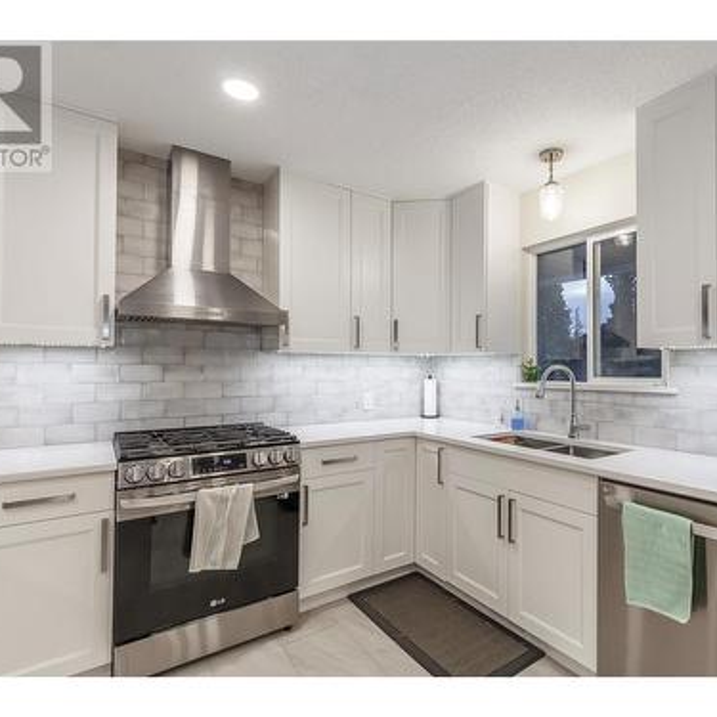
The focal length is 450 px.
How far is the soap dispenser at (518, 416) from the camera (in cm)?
269.4
